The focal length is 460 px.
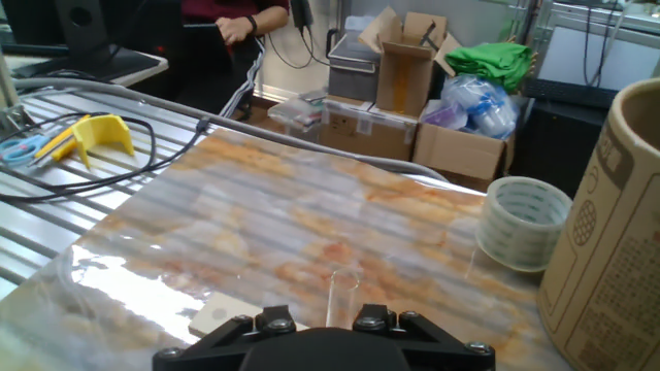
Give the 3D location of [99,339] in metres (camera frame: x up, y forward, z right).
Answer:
(-0.138, 0.409, -0.204)

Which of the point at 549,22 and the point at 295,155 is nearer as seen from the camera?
the point at 295,155

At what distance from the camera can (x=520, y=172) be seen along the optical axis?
173.0 cm

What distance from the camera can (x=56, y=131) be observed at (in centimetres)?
67.5

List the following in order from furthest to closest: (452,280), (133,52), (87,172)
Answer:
(133,52)
(87,172)
(452,280)

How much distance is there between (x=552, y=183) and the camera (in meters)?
1.691

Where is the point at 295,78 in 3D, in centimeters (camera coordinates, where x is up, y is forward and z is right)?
(51.7, 235.1, -18.9)

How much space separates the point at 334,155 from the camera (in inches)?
26.65

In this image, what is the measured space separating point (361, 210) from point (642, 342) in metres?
0.311

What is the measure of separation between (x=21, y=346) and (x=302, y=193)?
32.7 centimetres

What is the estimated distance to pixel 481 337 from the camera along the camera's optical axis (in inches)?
17.16

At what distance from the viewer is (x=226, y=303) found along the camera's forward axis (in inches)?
13.65

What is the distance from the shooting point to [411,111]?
176.6 centimetres

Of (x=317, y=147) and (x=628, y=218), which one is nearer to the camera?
(x=628, y=218)

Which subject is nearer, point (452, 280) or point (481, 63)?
point (452, 280)

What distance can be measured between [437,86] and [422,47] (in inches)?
8.09

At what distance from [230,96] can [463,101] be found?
78.1 centimetres

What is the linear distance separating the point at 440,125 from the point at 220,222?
1213 mm

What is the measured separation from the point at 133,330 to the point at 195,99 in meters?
1.073

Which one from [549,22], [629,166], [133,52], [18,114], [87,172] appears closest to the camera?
[629,166]

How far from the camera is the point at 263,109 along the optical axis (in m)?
2.514

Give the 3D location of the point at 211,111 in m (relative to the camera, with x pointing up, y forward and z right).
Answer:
(0.207, 1.392, -0.361)

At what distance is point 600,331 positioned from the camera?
1.241 feet
